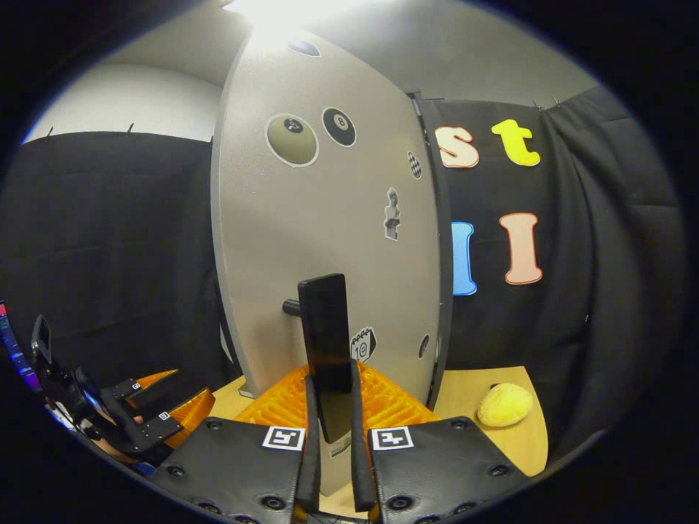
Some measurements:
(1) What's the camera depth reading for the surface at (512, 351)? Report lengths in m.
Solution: 0.658 m
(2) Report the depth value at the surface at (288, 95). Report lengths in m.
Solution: 0.122 m
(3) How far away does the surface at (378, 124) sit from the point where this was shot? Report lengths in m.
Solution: 0.216 m
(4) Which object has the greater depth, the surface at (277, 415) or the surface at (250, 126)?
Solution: the surface at (250, 126)
